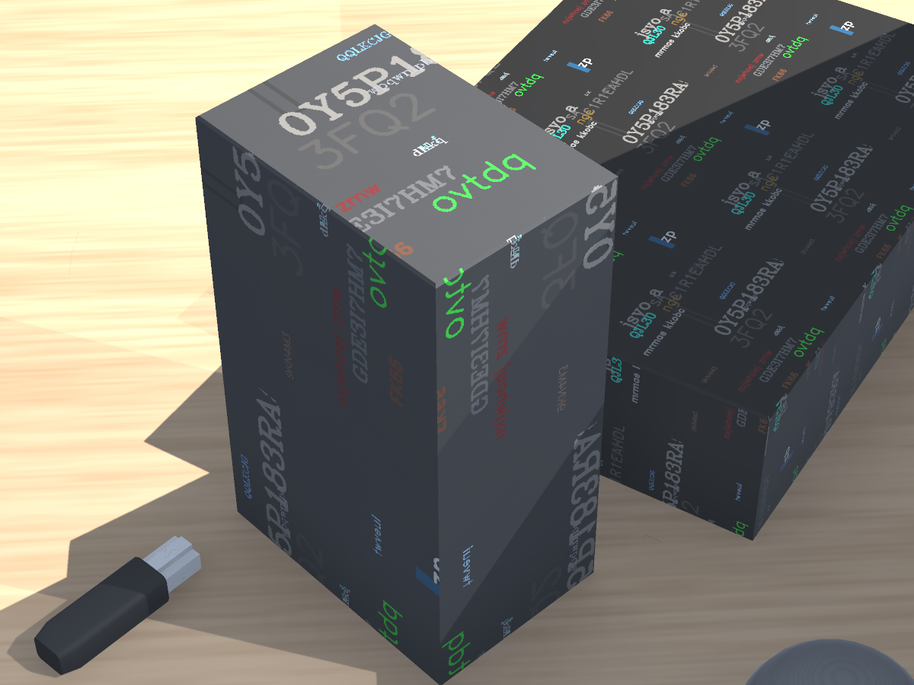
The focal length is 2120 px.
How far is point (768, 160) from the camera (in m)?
0.73
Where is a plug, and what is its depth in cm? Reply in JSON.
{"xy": [115, 606], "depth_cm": 64.6}
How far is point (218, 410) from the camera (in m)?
0.72
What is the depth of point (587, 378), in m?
0.60
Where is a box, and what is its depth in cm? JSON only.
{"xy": [411, 340], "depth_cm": 55.0}
